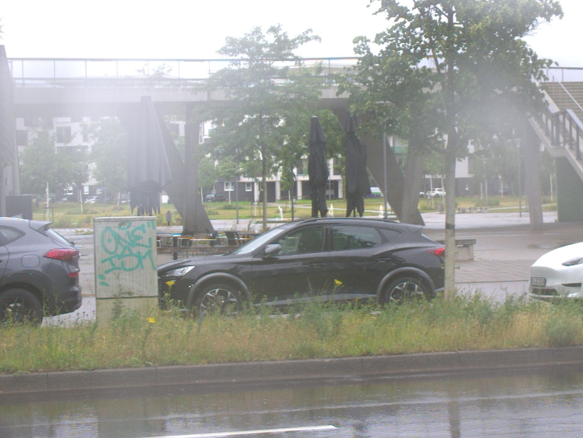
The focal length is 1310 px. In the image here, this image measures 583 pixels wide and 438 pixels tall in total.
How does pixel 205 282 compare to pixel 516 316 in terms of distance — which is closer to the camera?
pixel 516 316

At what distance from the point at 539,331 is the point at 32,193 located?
3027 centimetres

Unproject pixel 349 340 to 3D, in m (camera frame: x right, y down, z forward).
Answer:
(0.59, 1.22, 13.26)

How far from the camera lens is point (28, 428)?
39.8 feet

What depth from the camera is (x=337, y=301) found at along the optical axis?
612 inches

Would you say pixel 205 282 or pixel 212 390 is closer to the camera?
pixel 212 390

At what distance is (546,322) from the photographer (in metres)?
13.8

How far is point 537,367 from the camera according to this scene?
1301 centimetres

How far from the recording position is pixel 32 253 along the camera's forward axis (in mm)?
17286

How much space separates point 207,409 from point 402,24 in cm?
638

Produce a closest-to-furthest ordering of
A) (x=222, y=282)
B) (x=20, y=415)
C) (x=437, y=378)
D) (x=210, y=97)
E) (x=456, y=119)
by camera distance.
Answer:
1. (x=20, y=415)
2. (x=437, y=378)
3. (x=456, y=119)
4. (x=222, y=282)
5. (x=210, y=97)

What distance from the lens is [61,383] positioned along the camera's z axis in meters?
11.9

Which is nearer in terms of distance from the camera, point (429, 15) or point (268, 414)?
point (268, 414)

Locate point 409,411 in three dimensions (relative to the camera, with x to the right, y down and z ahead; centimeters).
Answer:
(124, 201, 1378)

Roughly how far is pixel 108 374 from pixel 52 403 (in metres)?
0.58

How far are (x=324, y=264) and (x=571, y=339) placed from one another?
538cm

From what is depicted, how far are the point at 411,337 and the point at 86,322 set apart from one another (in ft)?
12.9

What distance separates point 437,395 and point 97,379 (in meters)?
3.43

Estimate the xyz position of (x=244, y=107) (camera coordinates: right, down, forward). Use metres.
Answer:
(-1.73, -4.07, 47.97)

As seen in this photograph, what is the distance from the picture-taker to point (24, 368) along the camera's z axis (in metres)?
12.0

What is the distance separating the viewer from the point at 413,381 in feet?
41.6

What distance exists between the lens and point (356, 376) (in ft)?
41.1

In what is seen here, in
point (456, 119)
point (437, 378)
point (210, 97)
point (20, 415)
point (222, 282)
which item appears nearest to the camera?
point (20, 415)
